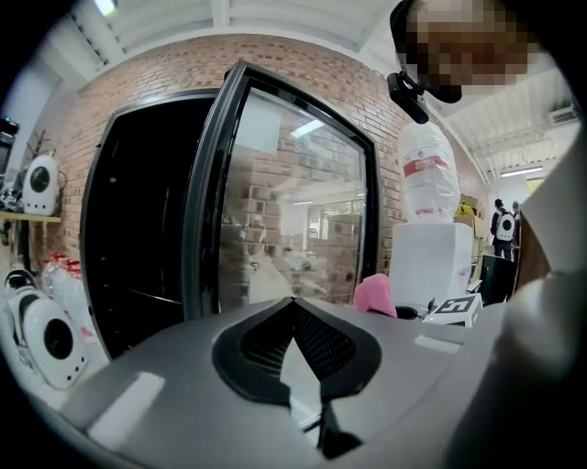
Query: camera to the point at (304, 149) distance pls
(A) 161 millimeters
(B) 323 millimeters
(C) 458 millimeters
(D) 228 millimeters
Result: D
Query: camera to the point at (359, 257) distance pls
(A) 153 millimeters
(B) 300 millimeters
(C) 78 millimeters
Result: B
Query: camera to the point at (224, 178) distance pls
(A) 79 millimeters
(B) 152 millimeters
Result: B
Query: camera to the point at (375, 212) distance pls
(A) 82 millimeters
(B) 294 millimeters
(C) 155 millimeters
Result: B
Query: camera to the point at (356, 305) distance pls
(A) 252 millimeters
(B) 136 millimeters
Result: A
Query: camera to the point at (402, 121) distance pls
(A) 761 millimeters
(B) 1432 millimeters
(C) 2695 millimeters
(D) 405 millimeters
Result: A
